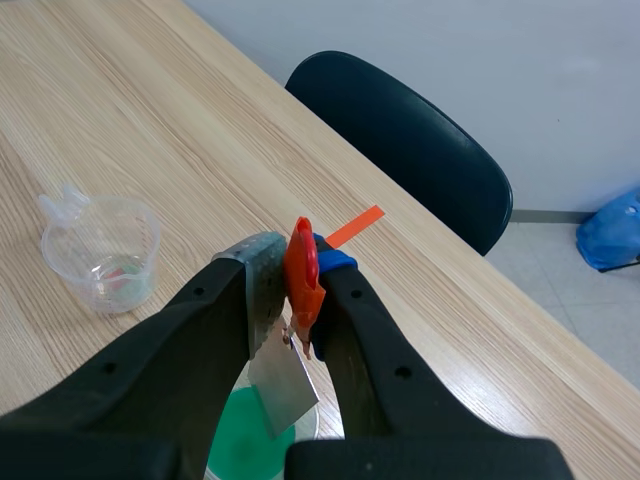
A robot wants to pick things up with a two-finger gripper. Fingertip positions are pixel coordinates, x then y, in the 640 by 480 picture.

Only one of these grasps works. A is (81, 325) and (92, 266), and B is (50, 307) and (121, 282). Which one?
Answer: A

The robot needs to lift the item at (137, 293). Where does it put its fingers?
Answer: [[36, 252], [83, 241]]

